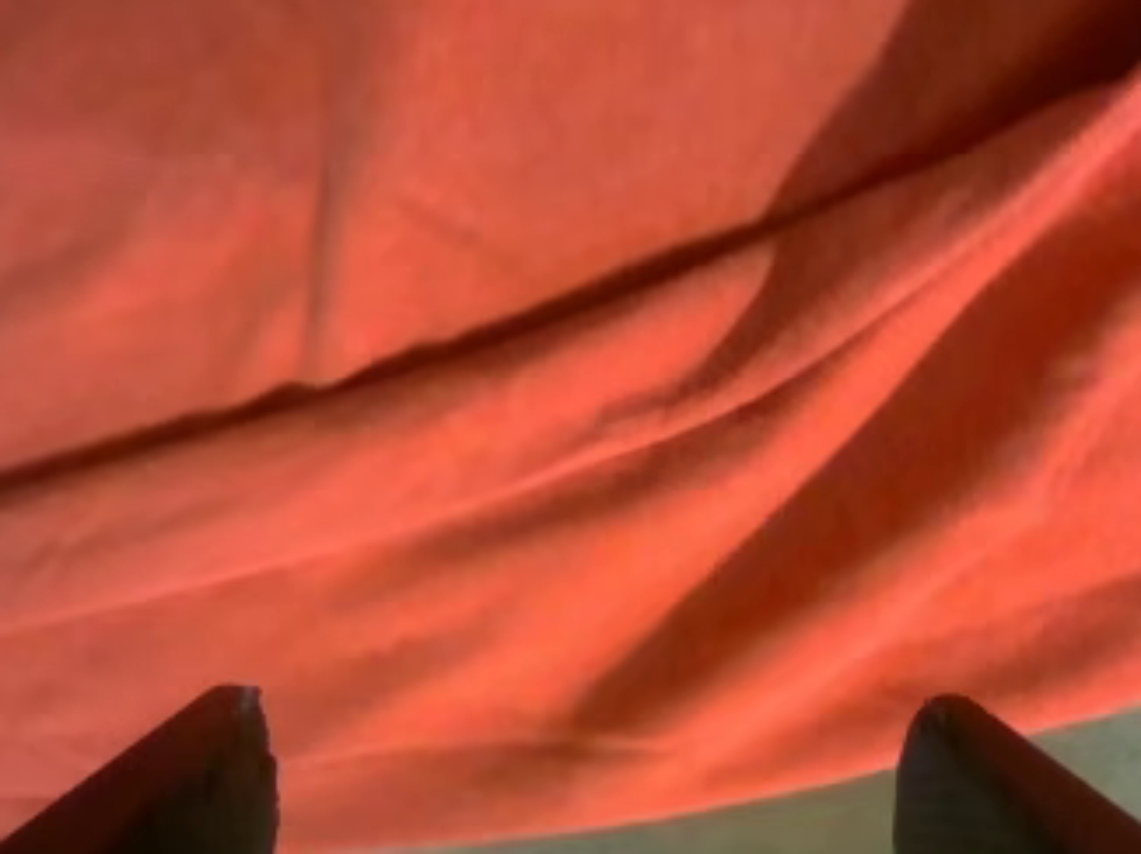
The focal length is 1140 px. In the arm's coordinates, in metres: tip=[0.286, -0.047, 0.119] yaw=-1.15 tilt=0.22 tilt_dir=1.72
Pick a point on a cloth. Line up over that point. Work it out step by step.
Cloth: pixel (600, 236)
Where the gripper would land: (732, 277)
Gap right in the image ≈ -0.025 m
Gap up in the image ≈ 0.005 m
Image right, in the arm's axes = (cos(yaw), sin(yaw)) = (cos(-1.15), sin(-1.15)) = (0.408, -0.913)
Image up, in the arm's axes = (-sin(yaw), cos(yaw)) = (0.913, 0.408)
Move = gap right · image right + gap up · image up = -0.025 · (0.408, -0.913) + 0.005 · (0.913, 0.408) = (-0.006, 0.025) m
Target = tip + move = (0.286, -0.047) + (-0.006, 0.025) = (0.280, -0.022) m
Distance to move = √((-0.006)² + 0.025²) = 0.026 m
Lined up before moving (within 0.02 m)? 0.026 ≥ 0.02, so no
